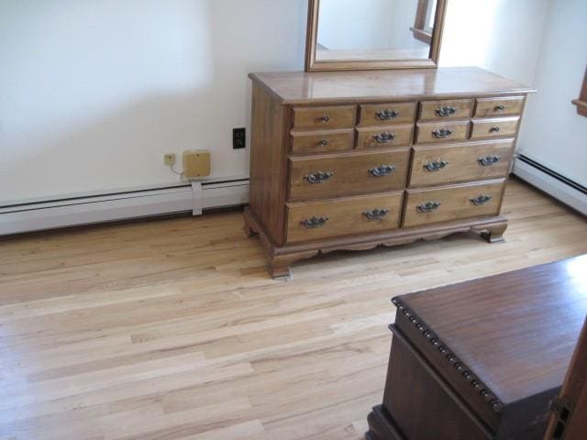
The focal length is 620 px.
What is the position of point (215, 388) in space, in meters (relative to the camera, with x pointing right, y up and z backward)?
(-0.27, -0.57, -2.09)

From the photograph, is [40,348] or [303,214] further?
[303,214]

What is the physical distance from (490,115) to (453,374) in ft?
5.53

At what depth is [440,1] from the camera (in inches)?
118

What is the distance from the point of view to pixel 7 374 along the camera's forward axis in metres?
2.10

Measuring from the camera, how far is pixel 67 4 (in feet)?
8.46

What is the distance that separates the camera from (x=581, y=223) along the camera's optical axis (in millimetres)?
3400

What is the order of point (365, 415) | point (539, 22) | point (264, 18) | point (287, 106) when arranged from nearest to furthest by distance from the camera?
point (365, 415) → point (287, 106) → point (264, 18) → point (539, 22)

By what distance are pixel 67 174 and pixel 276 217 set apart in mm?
1027

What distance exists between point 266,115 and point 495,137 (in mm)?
1086

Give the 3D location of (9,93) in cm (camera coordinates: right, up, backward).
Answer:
(-122, 54, -264)

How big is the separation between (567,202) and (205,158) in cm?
206

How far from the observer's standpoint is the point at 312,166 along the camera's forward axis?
2580 mm

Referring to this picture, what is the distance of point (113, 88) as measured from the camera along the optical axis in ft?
9.18

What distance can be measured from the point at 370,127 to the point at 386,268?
664 mm

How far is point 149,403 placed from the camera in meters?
2.01

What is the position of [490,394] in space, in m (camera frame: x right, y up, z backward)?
(0.43, -0.38, -1.34)

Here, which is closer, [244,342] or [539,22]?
[244,342]

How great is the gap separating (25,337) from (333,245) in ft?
4.28

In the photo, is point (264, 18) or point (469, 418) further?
point (264, 18)

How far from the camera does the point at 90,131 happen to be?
284cm

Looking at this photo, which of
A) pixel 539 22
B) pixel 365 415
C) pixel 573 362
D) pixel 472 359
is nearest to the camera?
pixel 573 362

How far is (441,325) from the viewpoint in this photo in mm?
1546
